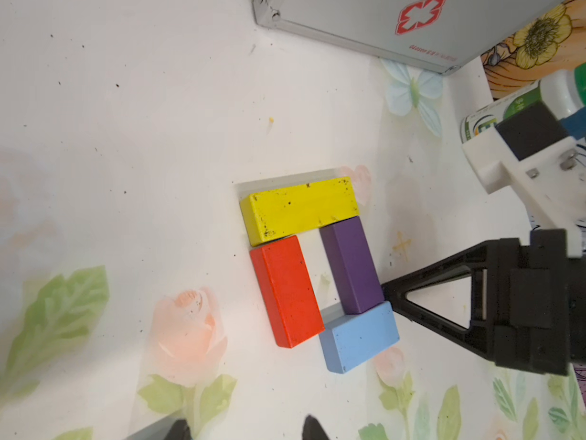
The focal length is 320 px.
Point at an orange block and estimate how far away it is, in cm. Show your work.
Pixel: (279, 264)
Endpoints: (272, 242), (302, 341)
Span in the image = sqrt((302 - 272)^2 + (341 - 242)^2) = 103 px
Physical span ≈ 5.9 cm
Depth = focal length * physical span / span in the image = 320 * 5.9 / 103 = 18.3 cm
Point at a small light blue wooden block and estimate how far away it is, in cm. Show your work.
Pixel: (359, 336)
Endpoints: (348, 314), (369, 358)
Span in the image = sqrt((369 - 348)^2 + (358 - 314)^2) = 49 px
Physical span ≈ 3.2 cm
Depth = focal length * physical span / span in the image = 320 * 3.2 / 49 = 20.9 cm
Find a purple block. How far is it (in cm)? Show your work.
Pixel: (359, 288)
Endpoints: (339, 222), (365, 310)
Span in the image = sqrt((365 - 339)^2 + (310 - 222)^2) = 92 px
Physical span ≈ 6.1 cm
Depth = focal length * physical span / span in the image = 320 * 6.1 / 92 = 21.2 cm
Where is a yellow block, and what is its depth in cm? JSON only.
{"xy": [289, 211], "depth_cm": 20.8}
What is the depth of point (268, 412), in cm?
19.4
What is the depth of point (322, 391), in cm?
21.5
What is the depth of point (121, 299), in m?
0.167
